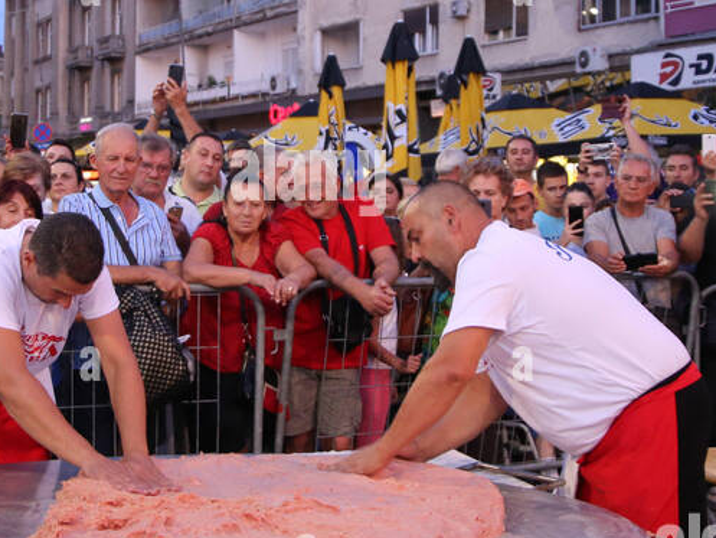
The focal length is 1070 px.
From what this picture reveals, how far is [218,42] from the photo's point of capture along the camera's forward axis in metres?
42.0

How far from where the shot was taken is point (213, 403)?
568 cm

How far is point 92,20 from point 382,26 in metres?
25.7

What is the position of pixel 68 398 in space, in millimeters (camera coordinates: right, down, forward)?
(-1416, 632, 5172)

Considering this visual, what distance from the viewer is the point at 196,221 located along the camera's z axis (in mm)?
7042

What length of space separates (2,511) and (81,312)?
3.58ft

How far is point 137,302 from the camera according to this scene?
5.05m

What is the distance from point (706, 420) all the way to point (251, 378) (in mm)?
2564

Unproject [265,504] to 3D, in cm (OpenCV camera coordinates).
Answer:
(-26, 65, 298)

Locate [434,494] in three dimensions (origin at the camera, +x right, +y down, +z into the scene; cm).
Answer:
(22, 65, 314)

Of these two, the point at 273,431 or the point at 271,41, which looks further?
the point at 271,41

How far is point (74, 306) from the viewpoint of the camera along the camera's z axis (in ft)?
13.6

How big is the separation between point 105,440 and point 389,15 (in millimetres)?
27739

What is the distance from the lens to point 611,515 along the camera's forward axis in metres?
3.25

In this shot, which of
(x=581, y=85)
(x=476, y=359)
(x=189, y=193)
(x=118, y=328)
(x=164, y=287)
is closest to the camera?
(x=476, y=359)

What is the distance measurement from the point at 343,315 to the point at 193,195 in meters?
1.85

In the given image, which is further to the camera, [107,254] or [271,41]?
[271,41]

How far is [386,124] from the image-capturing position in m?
11.1

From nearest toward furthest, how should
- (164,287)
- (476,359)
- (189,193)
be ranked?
(476,359) → (164,287) → (189,193)

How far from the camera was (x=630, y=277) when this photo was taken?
6446 millimetres

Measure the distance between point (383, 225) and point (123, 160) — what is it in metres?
1.48

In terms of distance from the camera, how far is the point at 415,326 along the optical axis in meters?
6.13

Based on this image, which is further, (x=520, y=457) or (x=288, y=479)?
(x=520, y=457)
